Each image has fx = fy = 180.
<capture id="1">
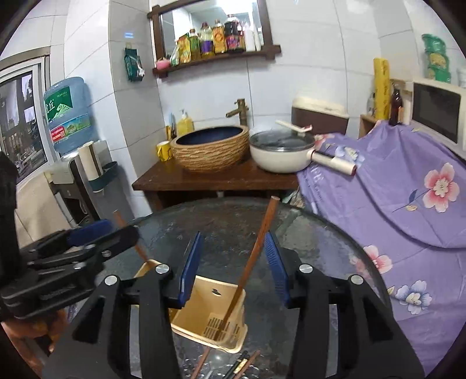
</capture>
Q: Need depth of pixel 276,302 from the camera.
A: Relative to the camera, pixel 276,302 sits at a depth of 28.7 centimeters.
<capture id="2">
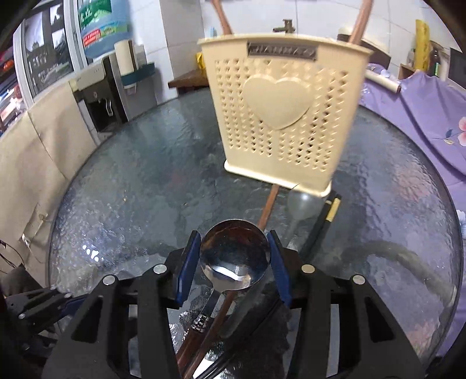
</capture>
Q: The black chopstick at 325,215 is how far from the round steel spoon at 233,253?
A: As the crow flies, the round steel spoon at 233,253 to the black chopstick at 325,215 is 11.3 centimeters.
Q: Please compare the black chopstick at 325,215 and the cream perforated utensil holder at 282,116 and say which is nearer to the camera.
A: Checking the black chopstick at 325,215 against the cream perforated utensil holder at 282,116, the one with less depth is the cream perforated utensil holder.
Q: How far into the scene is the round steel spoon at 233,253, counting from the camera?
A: From the lens, the round steel spoon at 233,253 is about 11.3 centimeters away.
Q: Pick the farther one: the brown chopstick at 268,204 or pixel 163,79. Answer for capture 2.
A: In terms of distance to the camera, between the brown chopstick at 268,204 and pixel 163,79 the larger belongs to pixel 163,79.
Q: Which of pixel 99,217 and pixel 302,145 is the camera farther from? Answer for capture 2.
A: Of pixel 99,217 and pixel 302,145, the one farther from the camera is pixel 99,217.
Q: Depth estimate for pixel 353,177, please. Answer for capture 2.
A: From where the picture was taken, pixel 353,177 is about 20.3 centimeters away.
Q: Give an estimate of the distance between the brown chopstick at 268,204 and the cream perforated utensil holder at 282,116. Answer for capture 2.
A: Measured point to point, the brown chopstick at 268,204 and the cream perforated utensil holder at 282,116 are 9.0 centimeters apart.
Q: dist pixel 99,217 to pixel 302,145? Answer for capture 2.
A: The Euclidean distance from pixel 99,217 to pixel 302,145 measures 26.7 centimeters.
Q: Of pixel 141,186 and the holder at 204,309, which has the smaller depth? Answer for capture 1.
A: Looking at pixel 141,186 and the holder at 204,309, what sits nearer the lens is the holder at 204,309.
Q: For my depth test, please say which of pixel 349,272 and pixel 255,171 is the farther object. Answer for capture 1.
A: Of pixel 349,272 and pixel 255,171, the one sitting further away is pixel 255,171.
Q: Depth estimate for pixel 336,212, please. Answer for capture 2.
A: The distance between the lens and pixel 336,212 is 17.1 centimeters.
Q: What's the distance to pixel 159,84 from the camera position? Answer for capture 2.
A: The camera is separated from pixel 159,84 by 82.2 centimeters.
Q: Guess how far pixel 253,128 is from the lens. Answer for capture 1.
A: The z-distance from the camera to pixel 253,128 is 105.4 centimeters.
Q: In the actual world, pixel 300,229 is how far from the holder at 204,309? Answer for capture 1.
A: The holder at 204,309 lies at a distance from pixel 300,229 of about 32.4 centimeters.
